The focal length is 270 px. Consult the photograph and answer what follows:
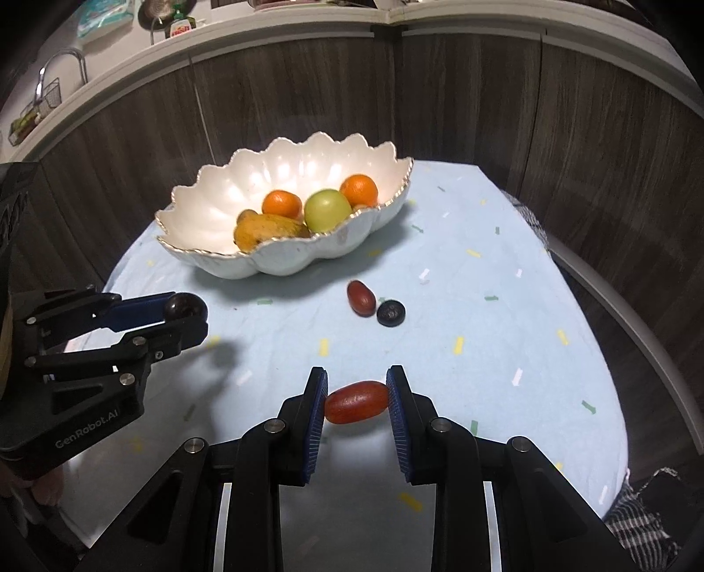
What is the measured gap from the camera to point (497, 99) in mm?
304

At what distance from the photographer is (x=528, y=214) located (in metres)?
0.303

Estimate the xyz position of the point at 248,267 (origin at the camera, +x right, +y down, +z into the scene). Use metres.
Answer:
(-0.082, -0.027, 0.196)

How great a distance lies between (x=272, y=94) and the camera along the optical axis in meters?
0.413

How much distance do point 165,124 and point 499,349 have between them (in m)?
0.633

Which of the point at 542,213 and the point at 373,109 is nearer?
the point at 542,213

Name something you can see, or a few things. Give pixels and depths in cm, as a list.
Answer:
- red glossy oval grape tomato [357, 401]: 11.9 cm
- pale blue cloth [506, 335]: 18.3 cm

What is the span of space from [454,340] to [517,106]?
0.389 meters

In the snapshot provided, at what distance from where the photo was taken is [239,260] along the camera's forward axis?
183mm

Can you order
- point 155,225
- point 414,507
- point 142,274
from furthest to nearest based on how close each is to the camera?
point 155,225, point 142,274, point 414,507

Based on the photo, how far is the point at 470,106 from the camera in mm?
360

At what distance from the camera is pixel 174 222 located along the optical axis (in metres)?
0.241

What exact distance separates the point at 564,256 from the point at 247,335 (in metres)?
0.452

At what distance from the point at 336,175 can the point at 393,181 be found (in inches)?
4.36

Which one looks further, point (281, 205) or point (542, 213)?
point (542, 213)

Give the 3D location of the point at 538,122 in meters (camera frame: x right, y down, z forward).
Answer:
(0.270, -0.268, 0.266)

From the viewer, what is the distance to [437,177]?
0.366 m

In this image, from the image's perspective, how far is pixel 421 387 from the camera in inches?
6.51
